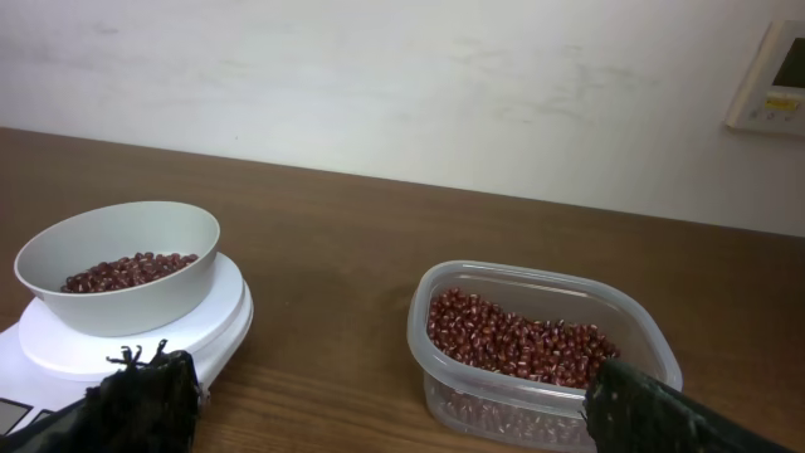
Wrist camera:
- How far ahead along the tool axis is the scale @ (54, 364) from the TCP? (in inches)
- 4.7 in
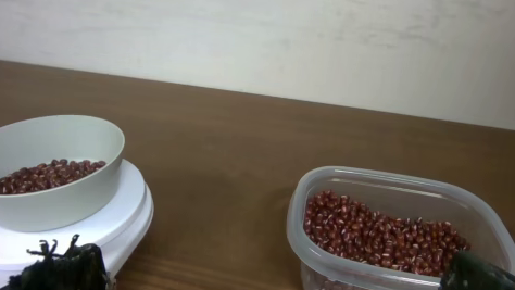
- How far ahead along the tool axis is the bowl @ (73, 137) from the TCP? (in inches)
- 9.1 in
